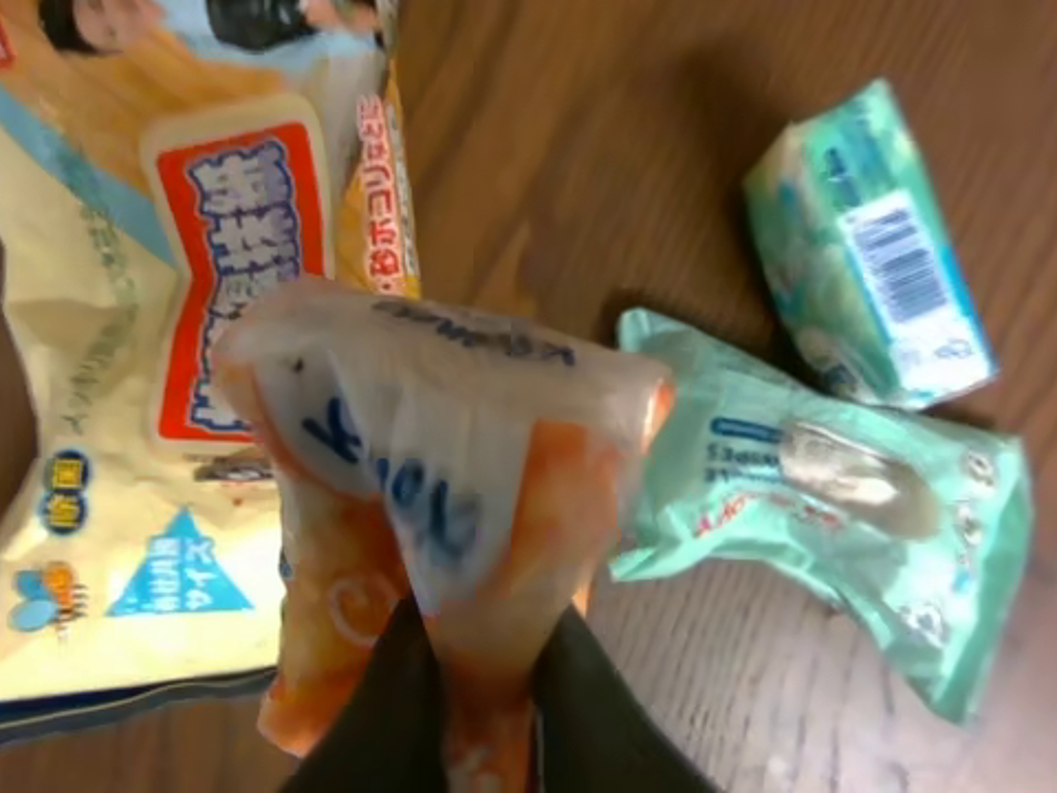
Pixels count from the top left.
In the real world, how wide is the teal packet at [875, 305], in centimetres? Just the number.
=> 4.6
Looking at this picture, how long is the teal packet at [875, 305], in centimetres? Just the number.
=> 7.3
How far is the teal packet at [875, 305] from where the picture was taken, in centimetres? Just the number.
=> 16.9
